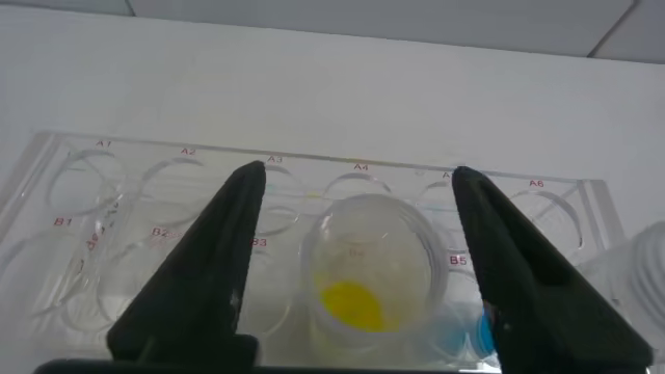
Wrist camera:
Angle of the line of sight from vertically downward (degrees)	30 degrees
